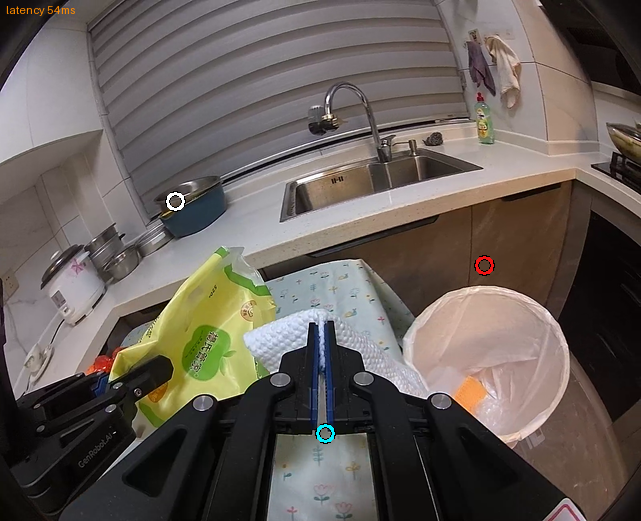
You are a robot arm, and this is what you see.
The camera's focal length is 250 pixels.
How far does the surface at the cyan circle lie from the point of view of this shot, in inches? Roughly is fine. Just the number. 9
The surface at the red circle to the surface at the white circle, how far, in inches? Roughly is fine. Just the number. 39
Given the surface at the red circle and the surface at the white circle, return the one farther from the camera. surface at the white circle
